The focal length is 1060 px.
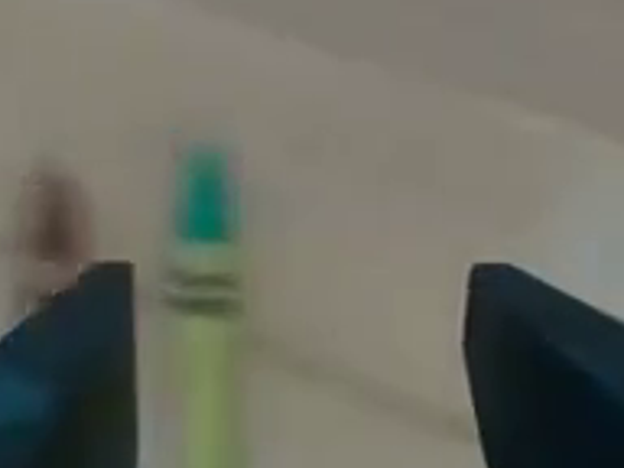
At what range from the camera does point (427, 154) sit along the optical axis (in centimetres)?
15.5

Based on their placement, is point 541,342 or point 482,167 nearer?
point 541,342

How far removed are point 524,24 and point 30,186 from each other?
0.078 meters

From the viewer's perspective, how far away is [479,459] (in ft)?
0.566

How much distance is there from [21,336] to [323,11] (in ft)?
0.261

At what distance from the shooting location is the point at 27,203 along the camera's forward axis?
0.164 metres

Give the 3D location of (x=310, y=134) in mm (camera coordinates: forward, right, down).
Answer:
(155, -1, -15)

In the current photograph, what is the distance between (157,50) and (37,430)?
9.3cm

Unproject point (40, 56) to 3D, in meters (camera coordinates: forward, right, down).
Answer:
(0.155, -0.041, -0.027)

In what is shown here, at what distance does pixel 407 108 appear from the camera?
0.501 feet

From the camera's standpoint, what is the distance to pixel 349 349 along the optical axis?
168mm

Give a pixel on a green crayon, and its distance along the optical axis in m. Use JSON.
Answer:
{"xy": [206, 414], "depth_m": 0.174}

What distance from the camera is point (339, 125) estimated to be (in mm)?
155

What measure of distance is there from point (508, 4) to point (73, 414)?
0.096 m

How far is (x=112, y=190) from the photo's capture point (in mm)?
161

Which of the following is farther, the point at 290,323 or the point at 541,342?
the point at 290,323

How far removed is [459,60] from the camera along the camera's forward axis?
15.0 centimetres
